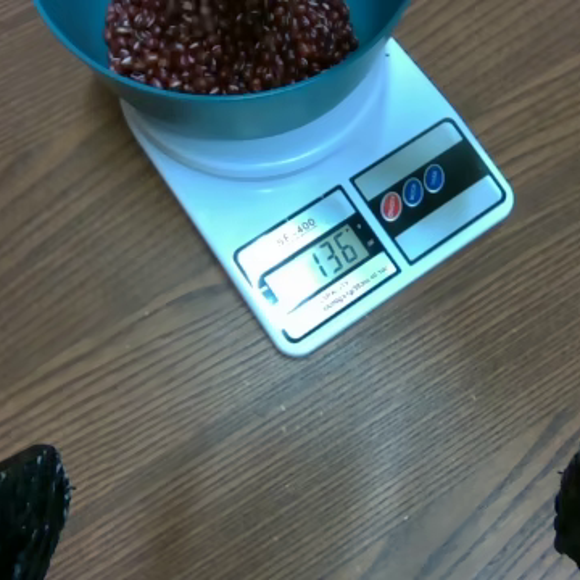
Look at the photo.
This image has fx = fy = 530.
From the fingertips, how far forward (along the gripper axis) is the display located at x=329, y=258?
6.9 in
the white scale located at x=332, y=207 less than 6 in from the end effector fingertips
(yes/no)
No
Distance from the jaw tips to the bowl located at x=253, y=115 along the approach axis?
6.0 in
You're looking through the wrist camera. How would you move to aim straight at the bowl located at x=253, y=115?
1.1 in to the left, then 1.7 in up
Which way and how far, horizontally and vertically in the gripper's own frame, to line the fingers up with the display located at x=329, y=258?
0.1 in to the right, then 1.2 in down
